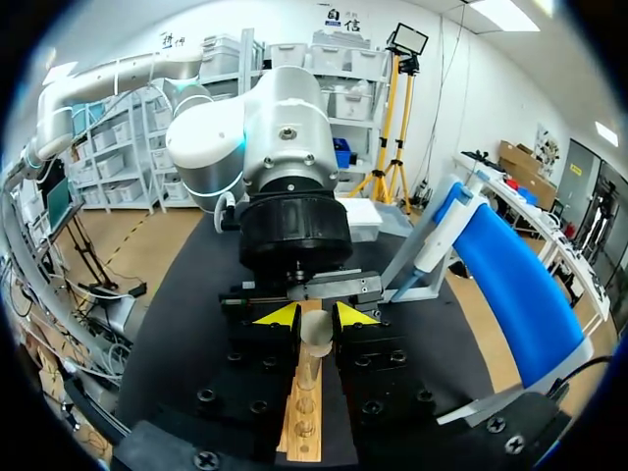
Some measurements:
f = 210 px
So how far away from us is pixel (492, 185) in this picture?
Looks like 52.5 in.
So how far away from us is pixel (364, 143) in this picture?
Looks like 84.0 in.
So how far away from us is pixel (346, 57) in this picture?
Looks like 49.9 in.
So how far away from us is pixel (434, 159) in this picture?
Looks like 87.4 in.
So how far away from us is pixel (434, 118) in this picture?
Looks like 75.0 in.
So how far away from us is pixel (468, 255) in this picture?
Looks like 7.5 in.
